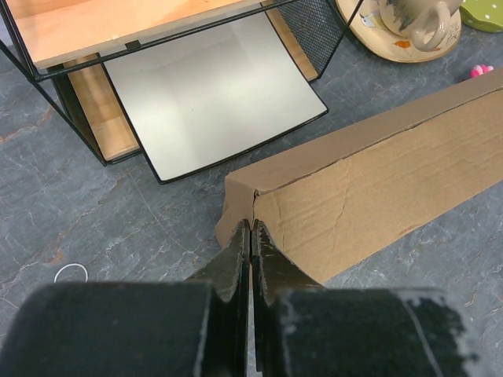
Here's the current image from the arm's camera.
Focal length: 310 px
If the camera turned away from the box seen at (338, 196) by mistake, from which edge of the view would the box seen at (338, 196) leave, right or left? Right.
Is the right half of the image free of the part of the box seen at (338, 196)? No.
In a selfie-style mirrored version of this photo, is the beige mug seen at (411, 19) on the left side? Yes.
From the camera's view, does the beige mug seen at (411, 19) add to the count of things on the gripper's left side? No.
